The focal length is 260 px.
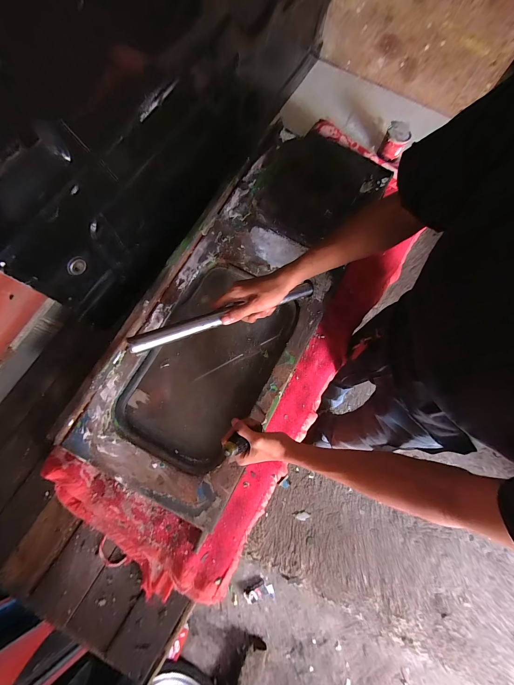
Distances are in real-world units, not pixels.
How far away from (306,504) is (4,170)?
139.8 cm

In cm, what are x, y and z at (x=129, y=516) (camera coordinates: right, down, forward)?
(-27.5, 37.6, 56.0)

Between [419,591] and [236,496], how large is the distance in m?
1.188

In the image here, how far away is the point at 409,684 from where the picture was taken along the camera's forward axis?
1084mm

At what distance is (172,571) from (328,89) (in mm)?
1485

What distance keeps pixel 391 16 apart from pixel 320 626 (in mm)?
2240

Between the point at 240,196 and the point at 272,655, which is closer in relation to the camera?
the point at 240,196

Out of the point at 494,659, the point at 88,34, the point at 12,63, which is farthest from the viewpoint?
the point at 494,659

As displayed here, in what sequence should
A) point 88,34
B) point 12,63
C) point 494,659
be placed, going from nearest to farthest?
point 88,34
point 12,63
point 494,659

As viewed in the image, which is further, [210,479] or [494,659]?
[494,659]

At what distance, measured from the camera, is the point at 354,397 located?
1.294 meters

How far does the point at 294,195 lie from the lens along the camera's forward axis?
27.53 inches

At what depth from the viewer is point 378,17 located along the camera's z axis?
2.480ft

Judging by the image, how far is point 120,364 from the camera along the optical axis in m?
0.567

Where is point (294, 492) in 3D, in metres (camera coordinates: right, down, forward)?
(0.172, 0.696, 1.200)

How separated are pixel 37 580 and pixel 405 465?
77.1 cm

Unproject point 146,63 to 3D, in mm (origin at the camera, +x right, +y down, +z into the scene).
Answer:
(-265, -670, 620)

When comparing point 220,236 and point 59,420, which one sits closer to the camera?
point 59,420

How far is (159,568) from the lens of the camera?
54.1cm

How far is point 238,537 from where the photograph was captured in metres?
0.576

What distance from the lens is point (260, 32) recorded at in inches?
22.73

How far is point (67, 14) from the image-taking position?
0.426 metres

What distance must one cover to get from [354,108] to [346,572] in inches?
72.28
